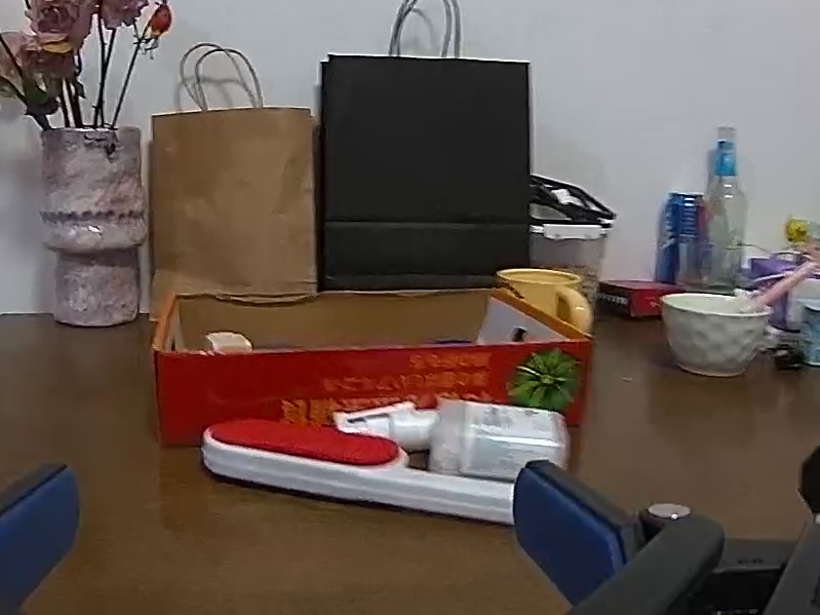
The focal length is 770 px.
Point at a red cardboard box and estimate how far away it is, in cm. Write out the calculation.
Position in the image: (322, 355)
Edges: (154, 372), (590, 350)
Apparent size = sqrt((590 - 154)^2 + (372 - 350)^2) = 437 px
True size ≈ 32.6 cm
Depth = focal length * true size / apparent size = 770 * 32.6 / 437 = 57.4 cm
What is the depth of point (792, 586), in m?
0.071
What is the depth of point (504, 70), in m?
0.890
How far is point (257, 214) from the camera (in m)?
0.943
